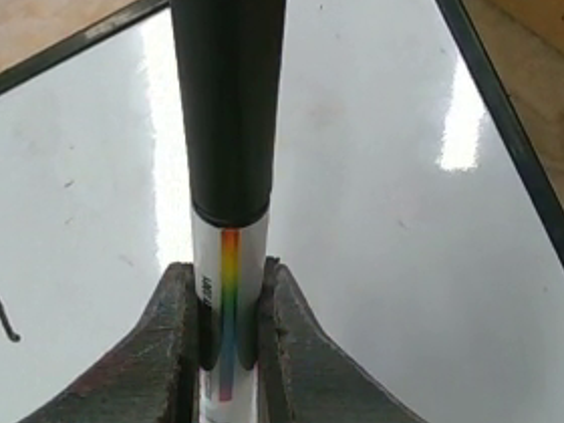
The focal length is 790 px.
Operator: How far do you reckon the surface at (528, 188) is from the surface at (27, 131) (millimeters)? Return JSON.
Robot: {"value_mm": 136}
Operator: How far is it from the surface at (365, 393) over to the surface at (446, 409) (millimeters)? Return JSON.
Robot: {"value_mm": 116}
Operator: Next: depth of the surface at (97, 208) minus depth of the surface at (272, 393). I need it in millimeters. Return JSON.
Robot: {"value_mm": 123}
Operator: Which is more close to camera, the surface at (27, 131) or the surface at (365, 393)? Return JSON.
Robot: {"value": "surface at (365, 393)"}
